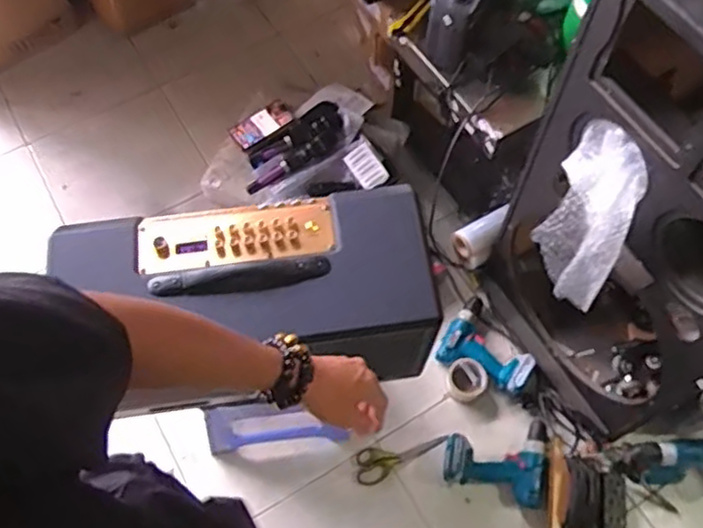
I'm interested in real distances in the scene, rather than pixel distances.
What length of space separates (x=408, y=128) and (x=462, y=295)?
17.91 inches

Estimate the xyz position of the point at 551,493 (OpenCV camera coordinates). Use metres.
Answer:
(0.410, 0.472, 1.329)

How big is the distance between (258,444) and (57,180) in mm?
891

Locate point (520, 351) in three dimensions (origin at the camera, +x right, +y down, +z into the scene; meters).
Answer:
(0.381, 0.197, 1.464)

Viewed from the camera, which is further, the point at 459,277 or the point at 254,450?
the point at 459,277

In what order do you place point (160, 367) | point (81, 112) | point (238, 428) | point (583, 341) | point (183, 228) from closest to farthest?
point (160, 367)
point (183, 228)
point (238, 428)
point (583, 341)
point (81, 112)

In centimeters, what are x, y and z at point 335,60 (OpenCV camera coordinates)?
(-5.0, -62.0, 197.6)

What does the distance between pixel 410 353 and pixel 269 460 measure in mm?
518

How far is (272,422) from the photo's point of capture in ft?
4.31

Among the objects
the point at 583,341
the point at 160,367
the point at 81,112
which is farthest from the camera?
the point at 81,112

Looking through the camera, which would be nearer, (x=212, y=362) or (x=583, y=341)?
(x=212, y=362)

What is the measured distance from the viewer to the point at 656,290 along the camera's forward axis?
104.6 cm

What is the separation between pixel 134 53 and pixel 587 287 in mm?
1421

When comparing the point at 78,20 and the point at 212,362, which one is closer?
the point at 212,362

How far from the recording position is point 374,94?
5.859 feet

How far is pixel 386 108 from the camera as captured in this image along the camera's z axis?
68.89 inches

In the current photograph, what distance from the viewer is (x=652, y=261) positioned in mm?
983

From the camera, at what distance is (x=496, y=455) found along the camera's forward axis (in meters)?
1.38

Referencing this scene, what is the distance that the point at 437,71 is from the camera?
1.40m

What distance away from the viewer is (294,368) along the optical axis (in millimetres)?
585

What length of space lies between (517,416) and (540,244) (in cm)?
55.4

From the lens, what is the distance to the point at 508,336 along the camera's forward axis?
148.3 cm

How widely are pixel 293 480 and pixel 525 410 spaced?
20.64 inches
